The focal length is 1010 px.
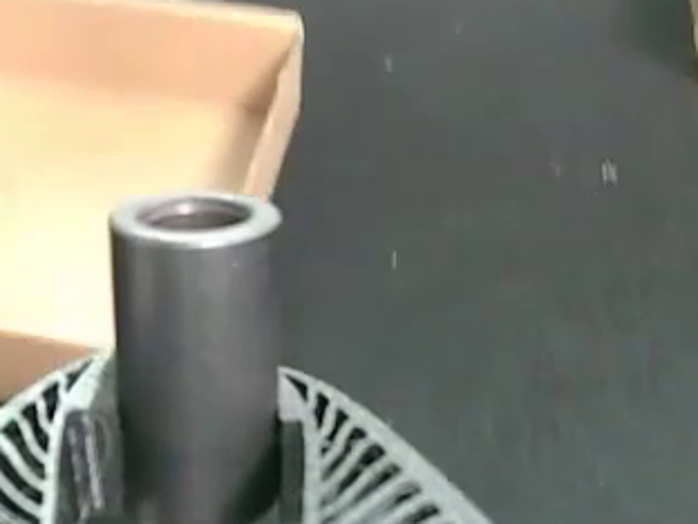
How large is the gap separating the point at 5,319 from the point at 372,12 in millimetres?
250

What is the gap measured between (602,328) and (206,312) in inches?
9.64

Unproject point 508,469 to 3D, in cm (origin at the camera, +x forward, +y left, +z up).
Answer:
(29.9, -4.6, -6.0)

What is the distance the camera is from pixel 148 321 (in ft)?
0.374

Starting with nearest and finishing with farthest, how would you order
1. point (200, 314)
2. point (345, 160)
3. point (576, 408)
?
1. point (200, 314)
2. point (576, 408)
3. point (345, 160)

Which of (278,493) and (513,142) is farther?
(513,142)

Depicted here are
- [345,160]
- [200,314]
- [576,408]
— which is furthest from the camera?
[345,160]

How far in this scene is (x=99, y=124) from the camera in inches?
15.21

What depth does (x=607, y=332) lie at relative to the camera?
1.100 ft

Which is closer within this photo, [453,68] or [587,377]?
[587,377]

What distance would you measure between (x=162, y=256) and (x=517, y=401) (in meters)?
0.221

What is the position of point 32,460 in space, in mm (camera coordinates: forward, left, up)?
(109, 35, -22)

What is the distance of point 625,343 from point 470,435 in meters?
0.064

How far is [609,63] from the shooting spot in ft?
1.433

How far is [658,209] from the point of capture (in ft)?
1.236

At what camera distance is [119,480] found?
0.404 ft

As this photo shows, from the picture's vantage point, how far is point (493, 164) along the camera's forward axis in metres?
0.389

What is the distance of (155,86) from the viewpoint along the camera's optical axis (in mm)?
395

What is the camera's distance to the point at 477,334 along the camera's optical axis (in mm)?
332

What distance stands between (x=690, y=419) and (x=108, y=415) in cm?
23.4

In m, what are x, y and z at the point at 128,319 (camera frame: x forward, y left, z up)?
(0.116, 0.026, -0.007)

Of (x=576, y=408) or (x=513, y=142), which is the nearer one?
(x=576, y=408)

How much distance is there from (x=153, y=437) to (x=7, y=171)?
0.273 m
